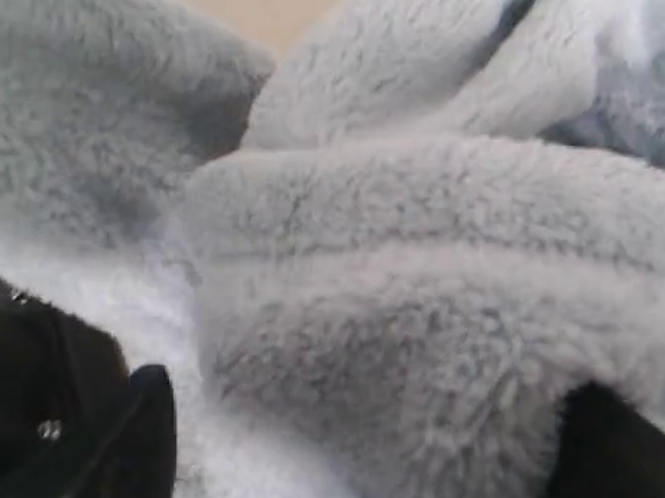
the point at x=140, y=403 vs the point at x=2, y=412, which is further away The point at x=2, y=412
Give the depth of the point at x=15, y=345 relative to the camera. 11.7 in
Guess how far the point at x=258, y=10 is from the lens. 13.4 in
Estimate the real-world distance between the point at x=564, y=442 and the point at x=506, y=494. 0.5 in
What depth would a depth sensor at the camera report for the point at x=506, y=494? 3.9 in
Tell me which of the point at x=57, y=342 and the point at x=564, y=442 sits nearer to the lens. The point at x=564, y=442
